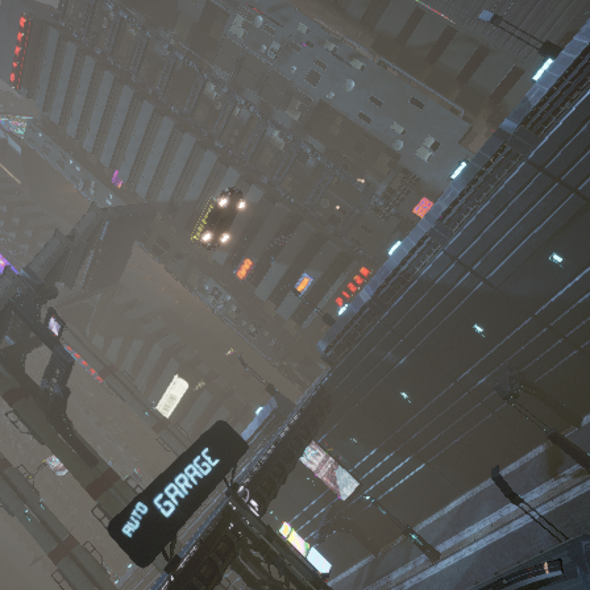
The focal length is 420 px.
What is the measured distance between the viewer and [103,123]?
45.6m

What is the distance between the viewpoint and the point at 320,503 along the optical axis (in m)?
35.0

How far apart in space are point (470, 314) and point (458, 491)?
42.2 feet

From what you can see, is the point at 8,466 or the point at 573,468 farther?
the point at 8,466

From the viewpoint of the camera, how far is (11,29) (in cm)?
4678

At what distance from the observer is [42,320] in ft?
160

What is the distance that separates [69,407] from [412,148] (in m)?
67.8

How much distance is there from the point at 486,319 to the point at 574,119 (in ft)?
36.1

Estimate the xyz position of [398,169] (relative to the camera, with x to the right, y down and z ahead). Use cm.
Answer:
(865, -1078, 3810)

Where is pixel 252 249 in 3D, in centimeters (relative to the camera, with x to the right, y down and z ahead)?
(-449, -450, 4219)

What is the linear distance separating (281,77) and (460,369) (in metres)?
30.0

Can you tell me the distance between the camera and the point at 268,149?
138 feet

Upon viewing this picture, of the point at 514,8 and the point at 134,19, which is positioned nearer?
the point at 514,8

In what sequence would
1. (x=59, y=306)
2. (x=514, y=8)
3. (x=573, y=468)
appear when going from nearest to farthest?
1. (x=573, y=468)
2. (x=514, y=8)
3. (x=59, y=306)

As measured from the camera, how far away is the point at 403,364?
95.4 feet

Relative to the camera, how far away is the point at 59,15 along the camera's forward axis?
44.9 meters

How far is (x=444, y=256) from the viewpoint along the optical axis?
26.4 metres

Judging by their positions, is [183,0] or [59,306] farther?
[59,306]

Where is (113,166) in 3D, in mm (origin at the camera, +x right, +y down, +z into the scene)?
(-20853, -14669, 46538)

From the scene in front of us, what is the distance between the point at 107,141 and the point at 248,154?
57.6ft

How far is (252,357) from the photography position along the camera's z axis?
62569 millimetres

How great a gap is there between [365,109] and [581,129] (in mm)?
18872

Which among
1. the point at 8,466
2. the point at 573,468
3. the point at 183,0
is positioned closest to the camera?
the point at 573,468
